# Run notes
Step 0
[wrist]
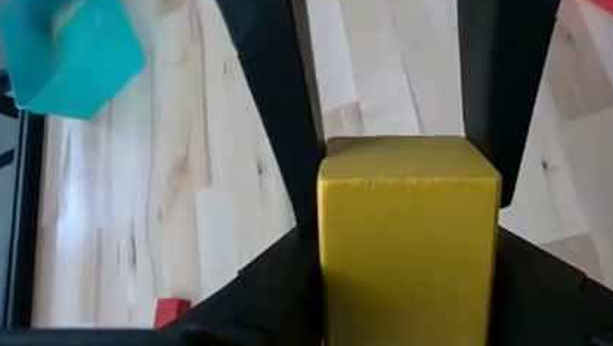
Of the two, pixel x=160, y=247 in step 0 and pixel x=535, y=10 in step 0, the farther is pixel x=160, y=247 in step 0.
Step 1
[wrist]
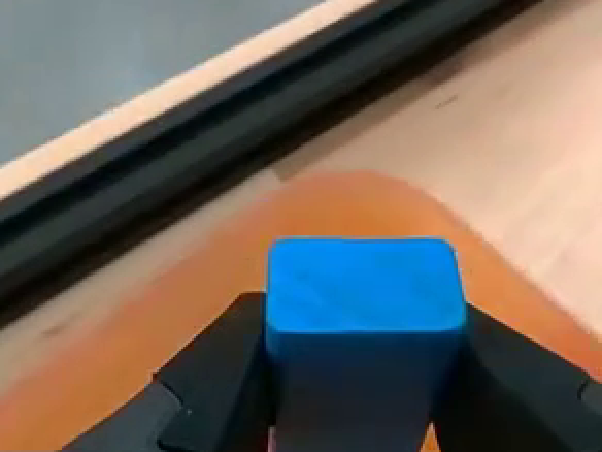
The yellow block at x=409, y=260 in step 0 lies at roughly 0.078 m from the camera.
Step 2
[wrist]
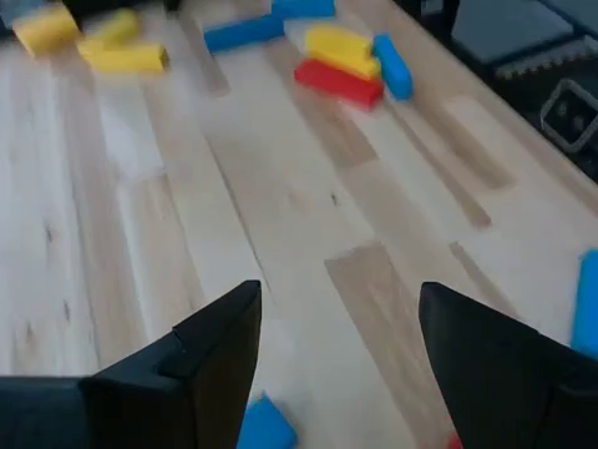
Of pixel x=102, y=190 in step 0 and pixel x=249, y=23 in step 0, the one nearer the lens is pixel x=249, y=23 in step 0.
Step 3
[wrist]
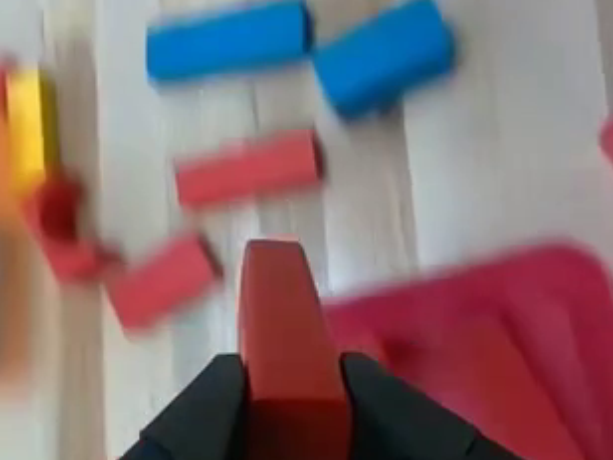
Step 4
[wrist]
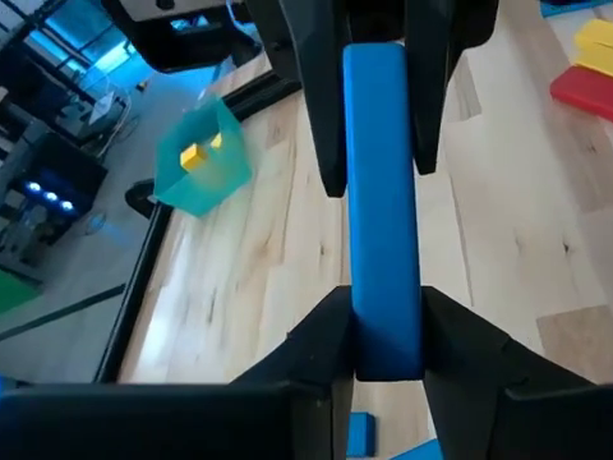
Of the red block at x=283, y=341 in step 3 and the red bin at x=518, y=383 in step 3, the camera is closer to the red block.
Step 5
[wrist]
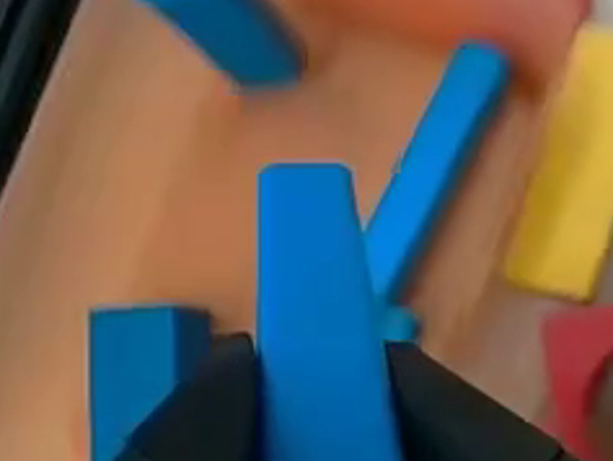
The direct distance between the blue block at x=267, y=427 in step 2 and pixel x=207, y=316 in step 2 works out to 0.156 m.
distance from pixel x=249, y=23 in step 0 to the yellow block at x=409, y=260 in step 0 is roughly 0.048 m
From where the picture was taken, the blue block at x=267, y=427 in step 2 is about 0.210 m away.
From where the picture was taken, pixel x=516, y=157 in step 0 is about 0.085 m away.
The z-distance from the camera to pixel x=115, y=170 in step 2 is 0.365 m.
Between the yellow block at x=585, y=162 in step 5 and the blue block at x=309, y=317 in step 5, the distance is 0.161 m.
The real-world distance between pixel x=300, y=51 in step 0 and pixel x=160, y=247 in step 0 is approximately 0.418 m.
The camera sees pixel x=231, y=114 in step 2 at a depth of 0.400 m.
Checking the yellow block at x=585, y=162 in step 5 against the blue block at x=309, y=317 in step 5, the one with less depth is the blue block.
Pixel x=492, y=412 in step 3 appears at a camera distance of 0.277 m.
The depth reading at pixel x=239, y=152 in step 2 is 0.368 m.
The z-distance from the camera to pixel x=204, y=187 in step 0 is 0.457 m.
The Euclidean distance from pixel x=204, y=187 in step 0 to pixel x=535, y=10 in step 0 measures 0.405 m.
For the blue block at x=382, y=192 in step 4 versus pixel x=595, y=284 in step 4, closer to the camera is the blue block at x=382, y=192 in step 4.
